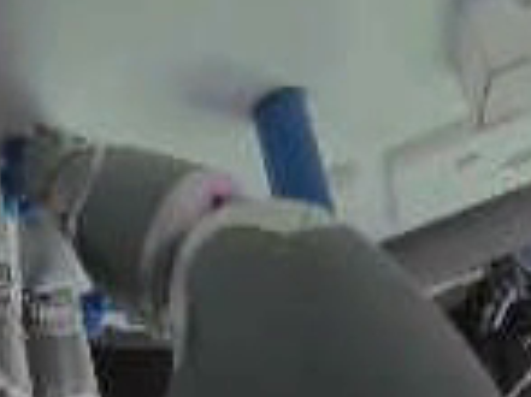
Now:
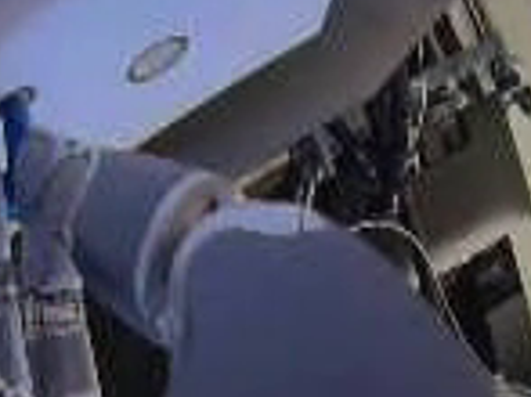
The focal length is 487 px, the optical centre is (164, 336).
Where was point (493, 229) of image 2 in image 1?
out of view
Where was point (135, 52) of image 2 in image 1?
[511, 151]
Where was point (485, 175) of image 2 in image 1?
out of view
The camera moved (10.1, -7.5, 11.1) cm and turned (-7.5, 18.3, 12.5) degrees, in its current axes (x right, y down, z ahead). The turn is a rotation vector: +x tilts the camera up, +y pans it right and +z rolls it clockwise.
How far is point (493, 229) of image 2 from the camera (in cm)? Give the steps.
In image 1: out of view, so can't triangulate
Depth by eye ≈ 135.6 cm
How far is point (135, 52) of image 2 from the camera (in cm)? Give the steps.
In image 1: (511, 151)
Lens distortion: too large to triangulate
Depth by eye ≈ 14.7 cm
